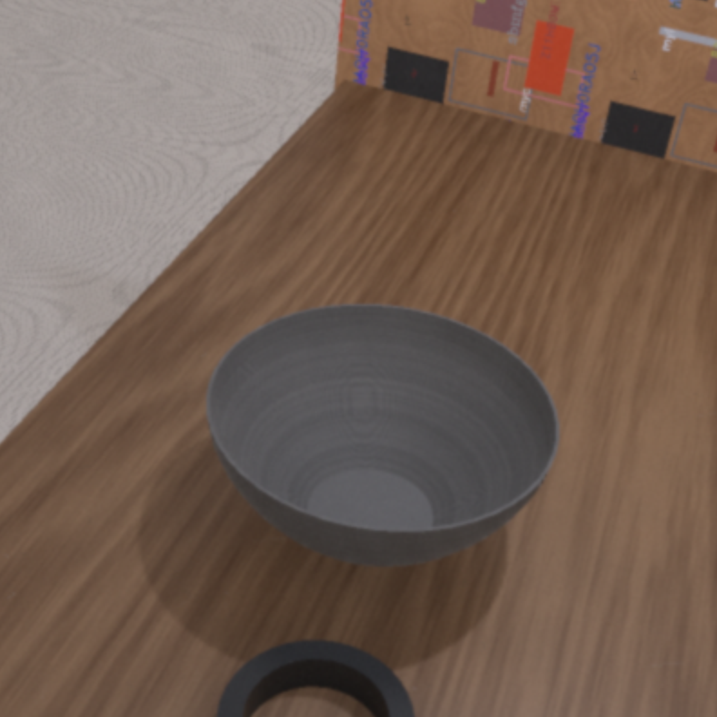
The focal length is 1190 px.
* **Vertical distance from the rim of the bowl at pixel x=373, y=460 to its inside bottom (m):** 0.090
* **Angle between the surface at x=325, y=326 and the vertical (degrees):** 15
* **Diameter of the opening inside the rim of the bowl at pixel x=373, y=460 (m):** 0.208
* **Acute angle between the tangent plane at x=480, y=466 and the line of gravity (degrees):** 42
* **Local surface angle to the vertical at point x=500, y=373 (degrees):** 19
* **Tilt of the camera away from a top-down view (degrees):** 53
